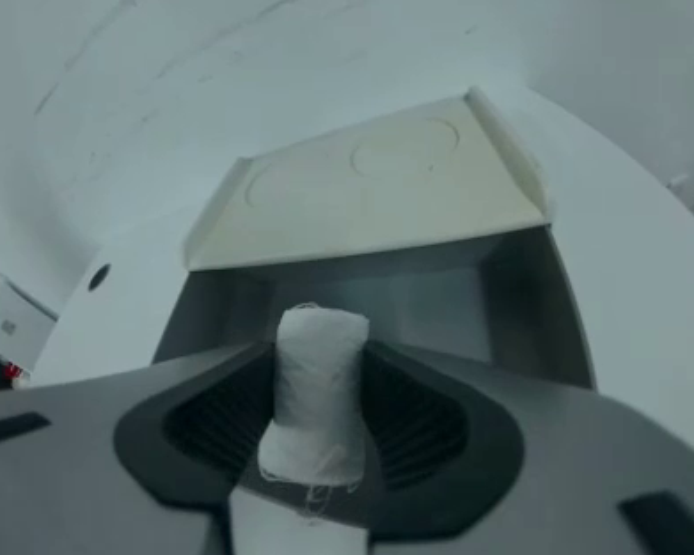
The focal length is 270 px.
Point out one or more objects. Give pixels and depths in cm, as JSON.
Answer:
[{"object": "small white roll", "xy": [318, 385], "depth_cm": 11.0}]

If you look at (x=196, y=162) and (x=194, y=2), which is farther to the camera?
(x=196, y=162)

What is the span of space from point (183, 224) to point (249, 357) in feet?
1.07

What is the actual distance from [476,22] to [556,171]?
17.4 cm

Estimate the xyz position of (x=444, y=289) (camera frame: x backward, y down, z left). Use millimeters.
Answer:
(-186, 10, -68)

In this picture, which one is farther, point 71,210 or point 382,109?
point 71,210

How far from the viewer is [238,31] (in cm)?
17.8

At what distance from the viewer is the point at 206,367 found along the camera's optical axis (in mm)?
77

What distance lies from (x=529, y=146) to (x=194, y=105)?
36.0 centimetres

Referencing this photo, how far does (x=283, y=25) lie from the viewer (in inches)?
7.08

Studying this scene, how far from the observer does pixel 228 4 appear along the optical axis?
0.15 meters

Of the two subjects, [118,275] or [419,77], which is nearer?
[419,77]

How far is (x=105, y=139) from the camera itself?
250 millimetres

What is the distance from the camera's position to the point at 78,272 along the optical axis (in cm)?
50.5

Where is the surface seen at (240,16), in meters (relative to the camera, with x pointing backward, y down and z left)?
(-0.167, -0.246, 0.100)

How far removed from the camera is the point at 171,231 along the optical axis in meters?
0.34

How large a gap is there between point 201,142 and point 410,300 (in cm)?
30.3

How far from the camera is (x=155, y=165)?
296 millimetres
